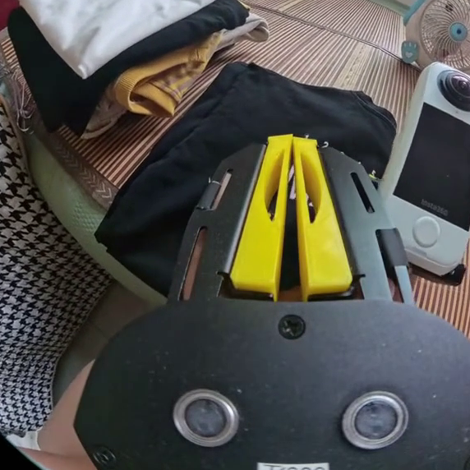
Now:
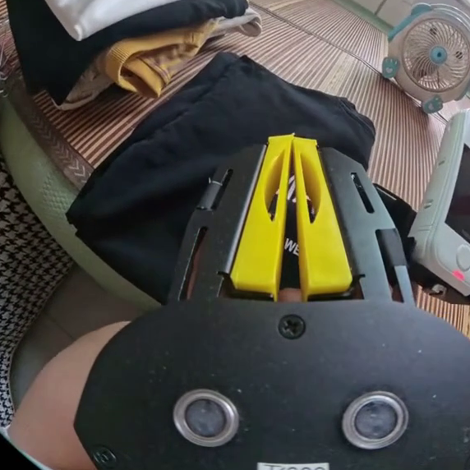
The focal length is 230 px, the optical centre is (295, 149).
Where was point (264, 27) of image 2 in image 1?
[274, 30]
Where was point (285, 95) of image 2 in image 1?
[296, 97]
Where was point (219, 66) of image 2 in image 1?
[228, 77]
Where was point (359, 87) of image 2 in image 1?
[378, 76]
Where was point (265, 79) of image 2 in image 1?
[275, 83]
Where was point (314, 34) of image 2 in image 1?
[327, 29]
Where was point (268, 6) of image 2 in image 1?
[277, 8]
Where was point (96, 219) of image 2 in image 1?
[121, 237]
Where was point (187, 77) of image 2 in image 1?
[199, 92]
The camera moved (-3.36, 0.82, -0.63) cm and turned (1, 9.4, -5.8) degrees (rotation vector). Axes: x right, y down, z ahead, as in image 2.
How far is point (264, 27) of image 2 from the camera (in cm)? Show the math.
Match in image 1: (274, 30)
Lens distortion: too large to triangulate
Estimated depth ≈ 60.1 cm
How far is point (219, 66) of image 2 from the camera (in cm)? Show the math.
Match in image 1: (228, 77)
Lens distortion: too large to triangulate
Estimated depth ≈ 35.5 cm
